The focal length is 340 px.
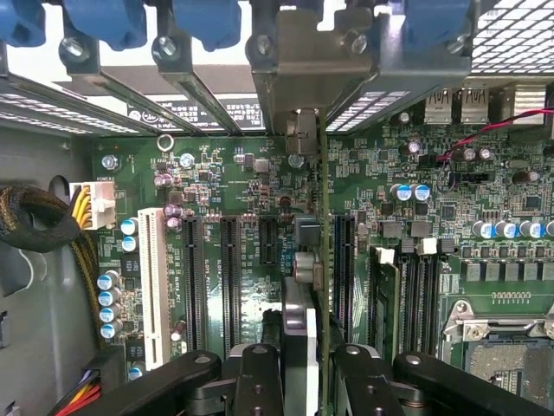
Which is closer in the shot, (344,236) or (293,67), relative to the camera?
(293,67)

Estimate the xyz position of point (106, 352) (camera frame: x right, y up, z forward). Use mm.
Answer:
(-94, -77, 186)

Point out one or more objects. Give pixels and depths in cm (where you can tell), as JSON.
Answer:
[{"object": "motherboard", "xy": [235, 173], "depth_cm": 18.3}, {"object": "gpu", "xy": [318, 217]}]

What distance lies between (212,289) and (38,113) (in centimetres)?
11.5

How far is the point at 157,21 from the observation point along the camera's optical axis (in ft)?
0.222

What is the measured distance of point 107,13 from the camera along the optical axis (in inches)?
2.38

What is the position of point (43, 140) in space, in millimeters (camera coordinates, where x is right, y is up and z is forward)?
(-107, 33, 155)

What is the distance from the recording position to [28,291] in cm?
14.7

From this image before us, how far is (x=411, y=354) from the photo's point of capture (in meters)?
0.100

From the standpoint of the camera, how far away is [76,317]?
0.178 metres

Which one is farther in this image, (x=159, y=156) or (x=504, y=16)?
(x=159, y=156)

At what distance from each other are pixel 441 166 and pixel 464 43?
10.4 centimetres

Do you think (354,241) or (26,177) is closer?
(26,177)

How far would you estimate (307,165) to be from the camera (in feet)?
0.596

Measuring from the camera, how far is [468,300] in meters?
0.189

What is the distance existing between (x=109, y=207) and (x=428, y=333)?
18.5 centimetres

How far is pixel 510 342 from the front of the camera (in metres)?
0.189
